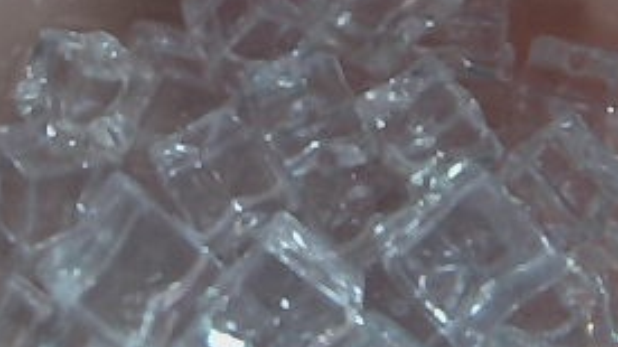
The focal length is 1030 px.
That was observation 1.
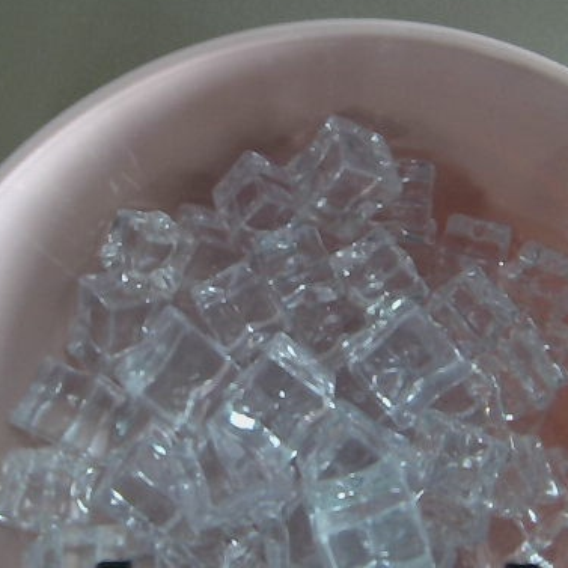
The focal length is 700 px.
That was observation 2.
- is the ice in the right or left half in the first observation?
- Left
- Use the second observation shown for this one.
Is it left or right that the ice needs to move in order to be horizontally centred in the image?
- Right
